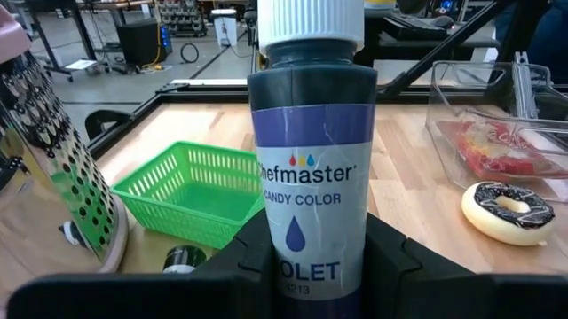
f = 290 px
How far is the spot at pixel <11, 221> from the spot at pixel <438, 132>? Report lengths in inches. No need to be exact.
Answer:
20
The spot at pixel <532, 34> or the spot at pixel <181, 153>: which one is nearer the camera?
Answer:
spot at pixel <181, 153>
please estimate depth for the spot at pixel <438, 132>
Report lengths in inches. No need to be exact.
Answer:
18
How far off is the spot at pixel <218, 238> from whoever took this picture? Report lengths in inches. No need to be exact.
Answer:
11
